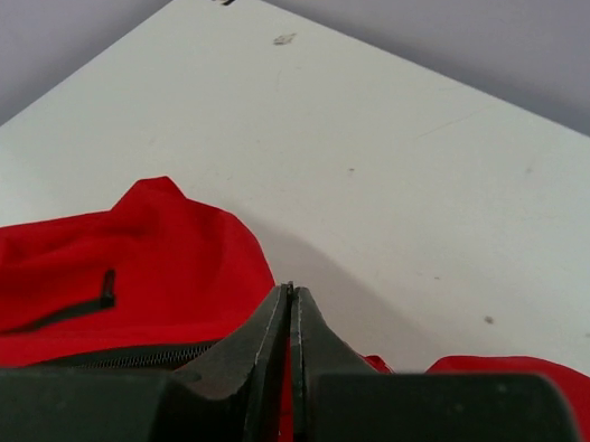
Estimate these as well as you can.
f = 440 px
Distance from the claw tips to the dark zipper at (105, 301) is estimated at 255 mm.
